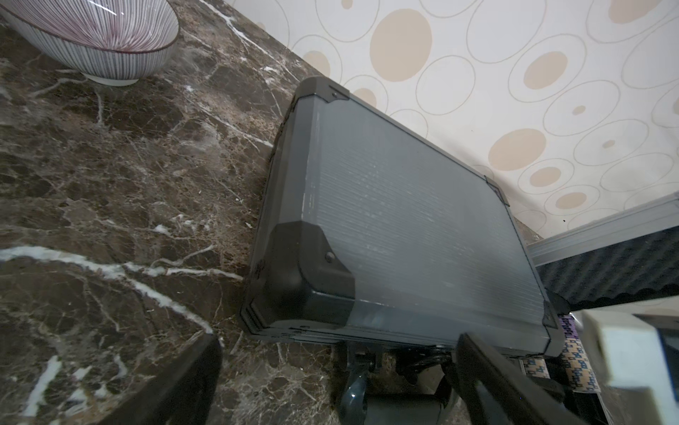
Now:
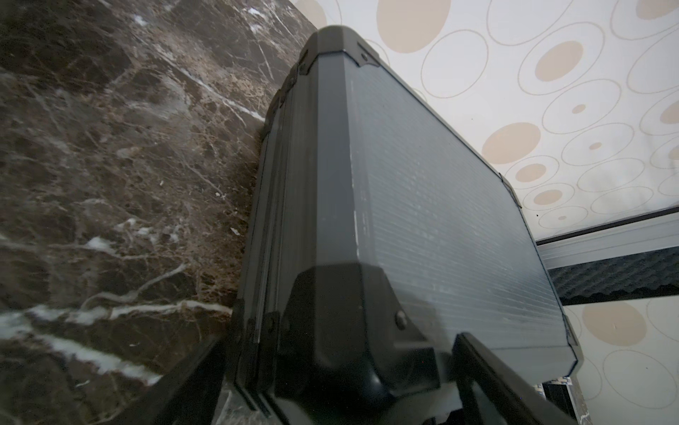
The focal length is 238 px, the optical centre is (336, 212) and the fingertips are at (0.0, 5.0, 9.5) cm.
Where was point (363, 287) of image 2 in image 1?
[300, 233]
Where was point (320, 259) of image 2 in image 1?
[280, 220]
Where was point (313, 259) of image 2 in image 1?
[278, 220]
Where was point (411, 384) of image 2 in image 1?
[329, 289]
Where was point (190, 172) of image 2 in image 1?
[219, 184]
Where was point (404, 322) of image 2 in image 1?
[332, 259]
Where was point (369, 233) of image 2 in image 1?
[313, 206]
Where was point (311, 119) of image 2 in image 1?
[290, 140]
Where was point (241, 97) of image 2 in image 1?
[256, 131]
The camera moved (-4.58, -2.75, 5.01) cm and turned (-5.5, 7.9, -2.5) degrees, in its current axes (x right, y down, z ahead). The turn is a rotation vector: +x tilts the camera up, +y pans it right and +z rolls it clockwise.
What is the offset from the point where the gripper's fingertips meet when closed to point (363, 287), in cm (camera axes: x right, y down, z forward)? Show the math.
In image 1: (300, 233)
Lens distortion: small
Corrected for the turn = (300, 233) rotated by (5.5, -7.9, 2.5) degrees = (265, 208)
Parallax in x = 265 - 363 = -98 px
Pixels from centre = 265 - 336 = -71 px
Depth = (focal length * move right - pixels from centre * move ahead) / parallax = (238 * (-4.58) - (-71) * 5.01) / (-98) = (-1090.04 - (-355.71)) / (-98) = -734.33 / (-98) = 7.5 cm
Right of the camera ≈ 0.8 cm
Down from the camera ≈ 2.2 cm
Offset = (right, down, depth) - fingertips = (0.8, 2.2, 7.5) - (0.0, 5.0, 9.5) = (0.8, -2.8, -2.0) cm
Between the fingers? no
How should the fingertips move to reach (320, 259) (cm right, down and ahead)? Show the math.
In image 1: (280, 220)
Lens distortion: small
Corrected for the turn = (280, 220) rotated by (5.5, -7.9, 2.5) degrees = (244, 194)
Parallax in x = 244 - 320 = -76 px
Pixels from centre = 244 - 336 = -92 px
Depth = (focal length * move right - pixels from centre * move ahead) / parallax = (238 * (-4.58) - (-92) * 5.01) / (-76) = (-1090.04 - (-460.92)) / (-76) = -629.12 / (-76) = 8.3 cm
Right of the camera = (x - centre x) * depth / focal length = (320 - 336) * 8.3 / 238 = -0.6 cm
Down from the camera = (y - centre y) * depth / focal length = (259 - 212) * 8.3 / 238 = 1.6 cm
Offset = (right, down, depth) - fingertips = (-0.6, 1.6, 8.3) - (0.0, 5.0, 9.5) = (-0.6, -3.4, -1.2) cm
Between the fingers? no
